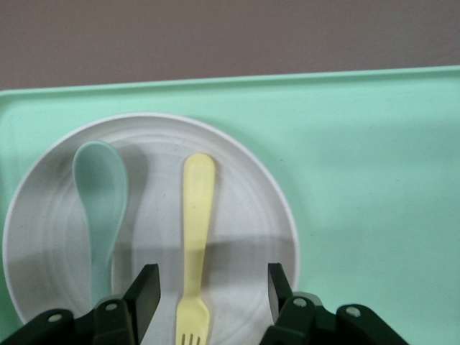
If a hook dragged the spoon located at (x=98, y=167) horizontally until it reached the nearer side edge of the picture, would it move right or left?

left

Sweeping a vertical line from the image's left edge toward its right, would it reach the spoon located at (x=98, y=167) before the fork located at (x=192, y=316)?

yes

